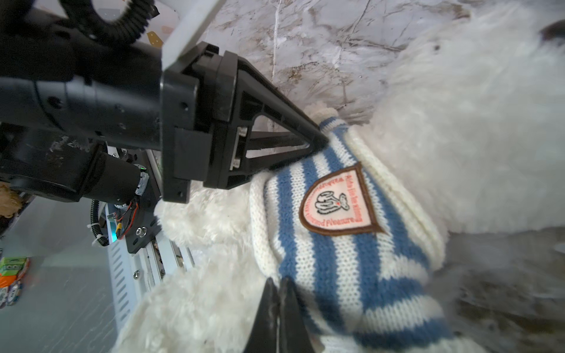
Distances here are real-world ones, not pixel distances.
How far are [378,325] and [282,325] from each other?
0.042 m

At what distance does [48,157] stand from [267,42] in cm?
31.5

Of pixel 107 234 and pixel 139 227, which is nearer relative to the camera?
pixel 139 227

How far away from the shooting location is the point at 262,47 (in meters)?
0.327

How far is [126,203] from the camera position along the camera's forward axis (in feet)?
0.999

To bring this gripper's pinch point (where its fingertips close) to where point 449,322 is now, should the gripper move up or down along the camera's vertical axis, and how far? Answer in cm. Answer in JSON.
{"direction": "down", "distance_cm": 4.3}

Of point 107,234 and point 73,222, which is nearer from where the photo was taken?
point 107,234

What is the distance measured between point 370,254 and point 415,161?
2.29 inches

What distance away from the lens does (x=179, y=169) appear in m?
0.096

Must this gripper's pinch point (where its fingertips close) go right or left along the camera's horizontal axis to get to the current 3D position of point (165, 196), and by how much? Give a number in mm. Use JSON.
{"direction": "left", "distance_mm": 58}

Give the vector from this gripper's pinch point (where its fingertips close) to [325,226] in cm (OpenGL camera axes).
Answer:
(2.5, 2.6, -0.5)

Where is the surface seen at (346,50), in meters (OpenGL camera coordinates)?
(0.086, 0.147, -0.252)

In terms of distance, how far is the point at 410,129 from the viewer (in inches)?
4.46

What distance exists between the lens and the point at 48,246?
1.260 feet

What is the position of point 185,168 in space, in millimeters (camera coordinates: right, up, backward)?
(-45, 3, -96)

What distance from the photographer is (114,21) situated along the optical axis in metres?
0.092

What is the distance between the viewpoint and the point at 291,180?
0.411 ft

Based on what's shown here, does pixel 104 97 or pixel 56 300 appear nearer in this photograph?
pixel 104 97

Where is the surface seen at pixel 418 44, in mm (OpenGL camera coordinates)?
(90, 78, -127)

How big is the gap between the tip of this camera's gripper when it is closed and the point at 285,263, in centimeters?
1.1

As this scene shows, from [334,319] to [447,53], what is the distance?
0.144m

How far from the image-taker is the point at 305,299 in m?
0.089

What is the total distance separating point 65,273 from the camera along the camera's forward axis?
1.083 ft

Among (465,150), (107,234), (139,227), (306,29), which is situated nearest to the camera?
(465,150)

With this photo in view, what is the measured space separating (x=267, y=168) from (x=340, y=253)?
70 mm

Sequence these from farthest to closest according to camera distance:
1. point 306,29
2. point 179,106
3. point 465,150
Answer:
point 306,29 > point 465,150 > point 179,106

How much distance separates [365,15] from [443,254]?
11.22 inches
